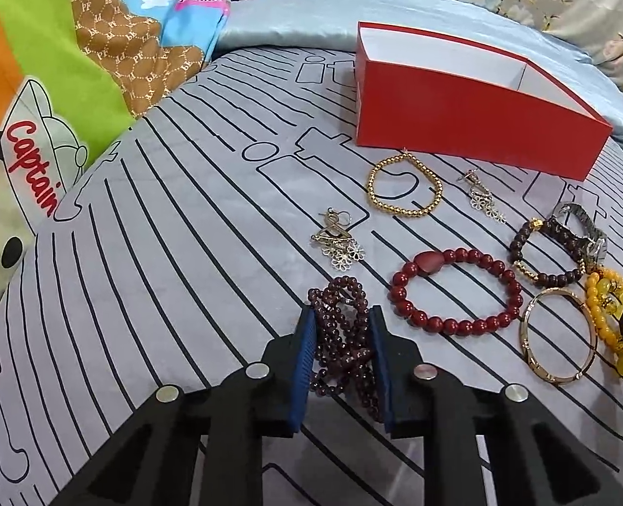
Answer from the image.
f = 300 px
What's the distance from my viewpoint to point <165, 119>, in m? 0.239 m.
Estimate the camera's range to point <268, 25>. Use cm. 35.3 cm.
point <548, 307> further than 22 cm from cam No.
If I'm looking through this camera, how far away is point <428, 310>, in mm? 132 mm.
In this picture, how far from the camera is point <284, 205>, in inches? 6.7 in.
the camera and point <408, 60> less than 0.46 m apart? Yes.
